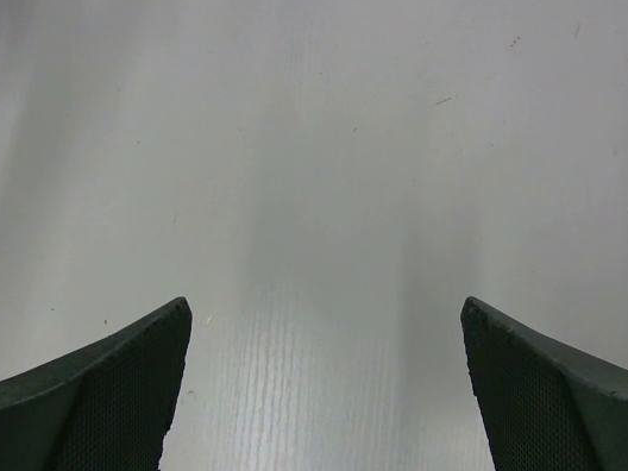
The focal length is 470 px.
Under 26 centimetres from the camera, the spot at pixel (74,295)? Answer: nope
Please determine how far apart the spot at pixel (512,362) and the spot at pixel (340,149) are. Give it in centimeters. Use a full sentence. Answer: The straight-line distance between the spot at pixel (512,362) and the spot at pixel (340,149) is 23.5 centimetres.
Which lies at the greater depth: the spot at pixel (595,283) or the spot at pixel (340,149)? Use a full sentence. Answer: Measured from the camera, the farther of the spot at pixel (595,283) and the spot at pixel (340,149) is the spot at pixel (340,149).
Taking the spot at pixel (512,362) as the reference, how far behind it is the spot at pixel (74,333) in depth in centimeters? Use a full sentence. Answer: The front-to-back separation from the spot at pixel (512,362) back to the spot at pixel (74,333) is 22.8 centimetres.
